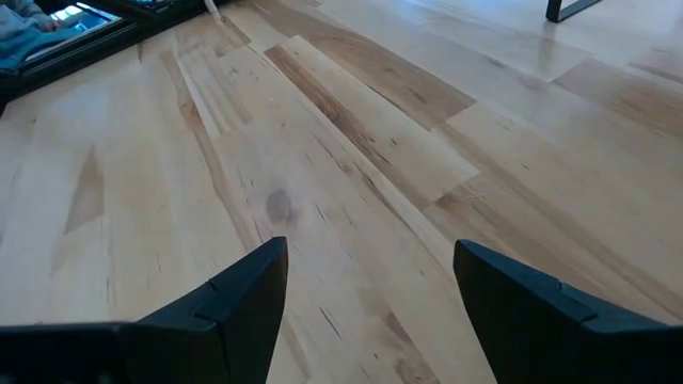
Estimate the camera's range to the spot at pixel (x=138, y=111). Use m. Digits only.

0.359

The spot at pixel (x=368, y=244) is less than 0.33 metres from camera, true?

yes

